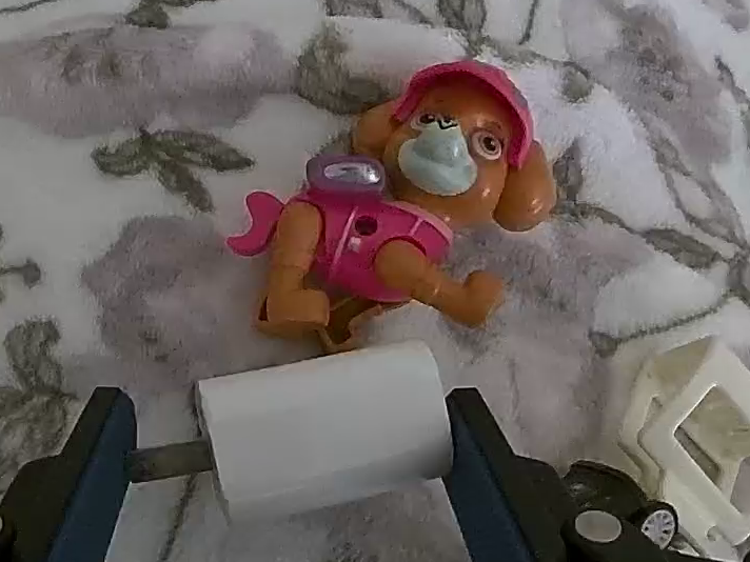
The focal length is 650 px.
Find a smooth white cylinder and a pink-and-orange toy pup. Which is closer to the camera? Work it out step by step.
Smooth white cylinder: at (338, 427), depth ≈ 10.6 cm
Pink-and-orange toy pup: at (443, 157), depth ≈ 13.3 cm
Comparison: 10.6 < 13.3
Closer to the camera: smooth white cylinder
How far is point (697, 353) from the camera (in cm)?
13.6
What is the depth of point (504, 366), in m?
0.15
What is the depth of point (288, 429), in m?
0.10
